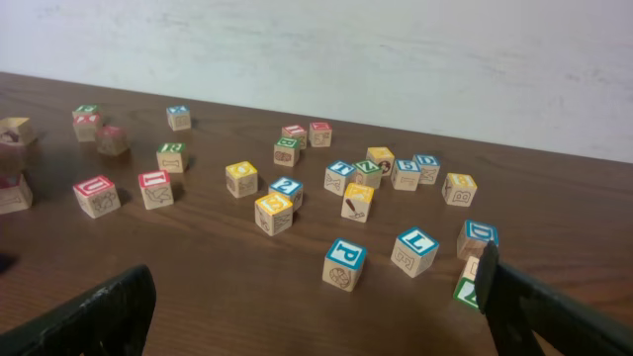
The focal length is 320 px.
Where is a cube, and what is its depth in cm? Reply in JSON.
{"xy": [416, 246], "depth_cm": 30.2}
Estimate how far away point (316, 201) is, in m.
0.401
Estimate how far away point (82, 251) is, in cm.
30.3
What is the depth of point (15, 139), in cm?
44.2
